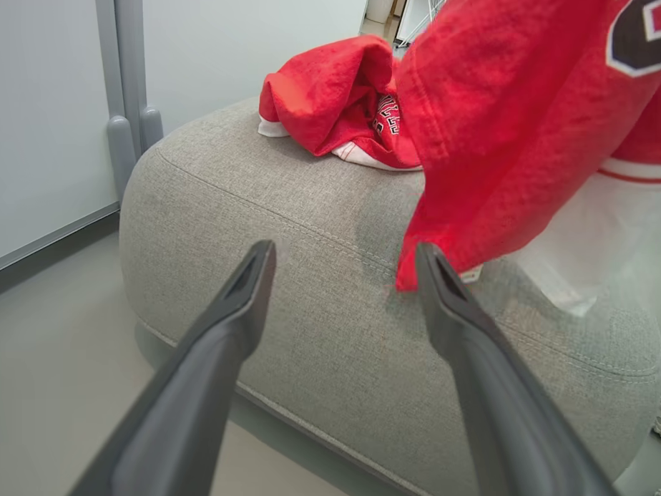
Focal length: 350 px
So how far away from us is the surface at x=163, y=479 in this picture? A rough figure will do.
Approx. 2 in.
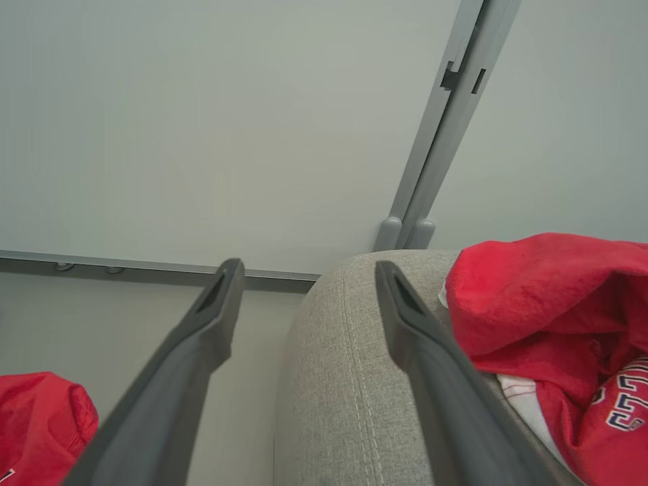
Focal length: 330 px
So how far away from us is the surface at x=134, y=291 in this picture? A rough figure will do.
Approx. 26 in.
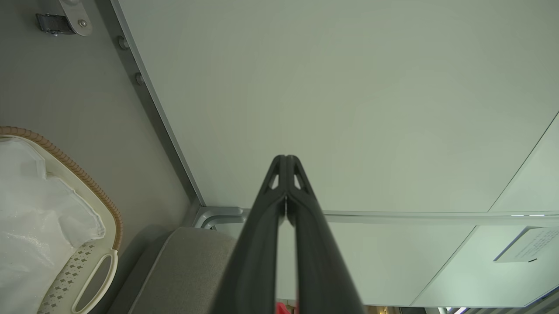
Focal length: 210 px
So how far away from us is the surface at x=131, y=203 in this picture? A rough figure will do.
Approx. 24 in.
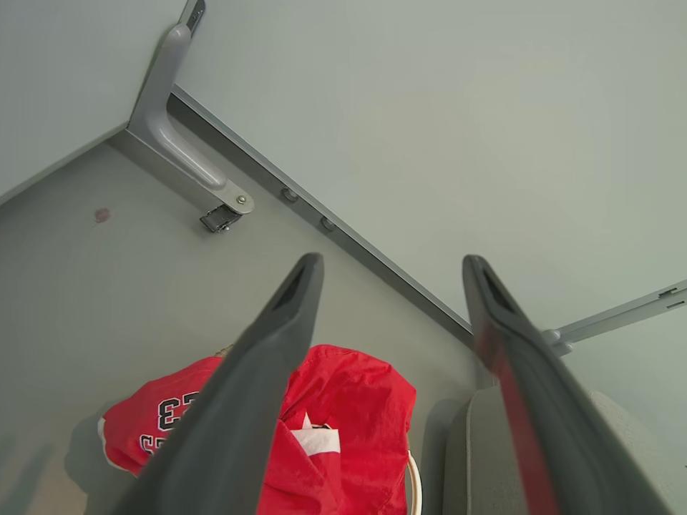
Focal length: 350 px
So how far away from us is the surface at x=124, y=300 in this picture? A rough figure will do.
Approx. 19 in.
